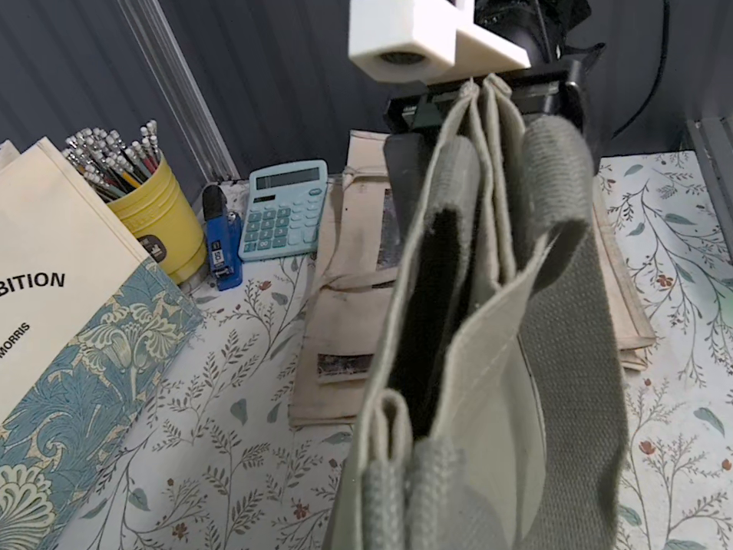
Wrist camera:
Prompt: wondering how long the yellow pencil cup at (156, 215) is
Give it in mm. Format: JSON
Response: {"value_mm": 121}

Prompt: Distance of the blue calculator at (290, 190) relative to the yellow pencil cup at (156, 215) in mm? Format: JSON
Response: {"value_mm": 198}

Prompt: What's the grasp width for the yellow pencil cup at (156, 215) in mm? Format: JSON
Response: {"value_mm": 71}

